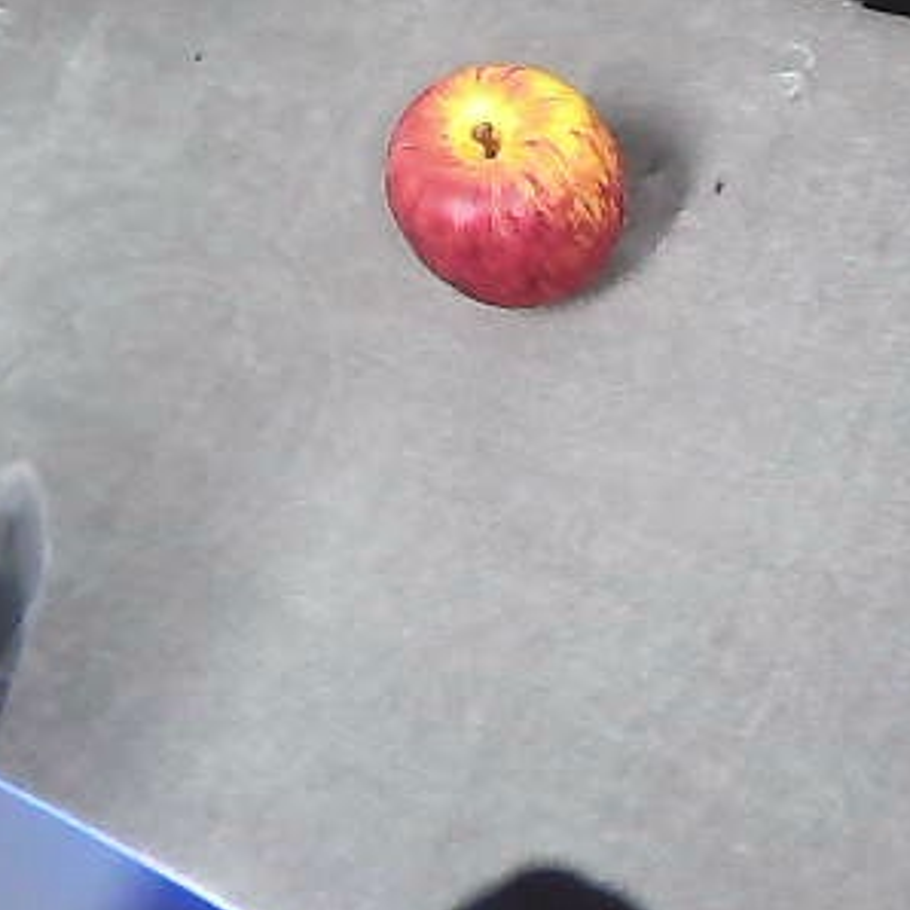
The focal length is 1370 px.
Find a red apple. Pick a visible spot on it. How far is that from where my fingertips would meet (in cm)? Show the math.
Where the fingertips would meet: at (523, 517), depth: about 13.4 cm
Red apple: at (505, 181), depth: about 40.0 cm
Ahead = object depth - fingertip depth = 40.0 - 13.4 = 26.6 cm
Right of the fingertips: about -0.6 cm
Down from the fingertips: about -4.6 cm
Distance = sqrt(ahead^2 + right^2 + down^2) = sqrt(26.6^2 + (-0.6)^2 + (-4.6)^2) = 27.0 cm
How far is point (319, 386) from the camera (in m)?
0.45
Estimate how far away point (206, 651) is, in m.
0.42
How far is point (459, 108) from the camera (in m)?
0.41
